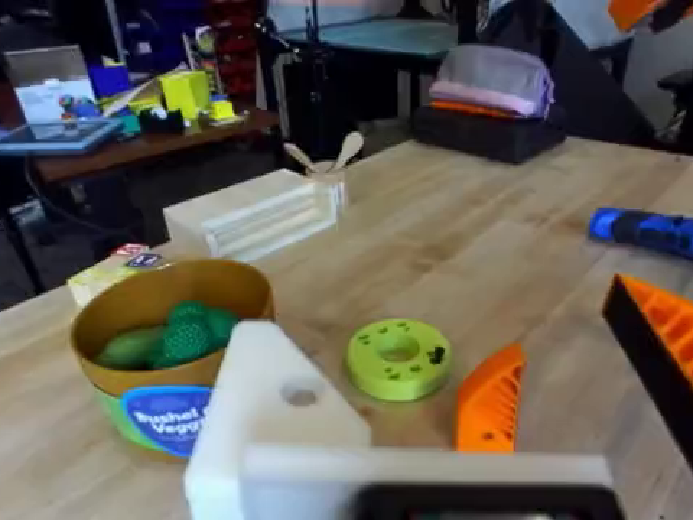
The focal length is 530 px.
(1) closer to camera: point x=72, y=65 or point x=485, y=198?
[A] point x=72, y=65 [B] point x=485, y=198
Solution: B
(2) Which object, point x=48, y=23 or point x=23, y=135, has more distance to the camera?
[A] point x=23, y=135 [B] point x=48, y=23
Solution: B
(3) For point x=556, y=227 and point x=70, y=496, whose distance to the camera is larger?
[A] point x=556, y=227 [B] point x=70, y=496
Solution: A
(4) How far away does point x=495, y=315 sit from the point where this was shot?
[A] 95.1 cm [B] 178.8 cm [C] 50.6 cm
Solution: C
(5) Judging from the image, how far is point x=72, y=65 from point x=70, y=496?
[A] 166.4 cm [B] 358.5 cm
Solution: A
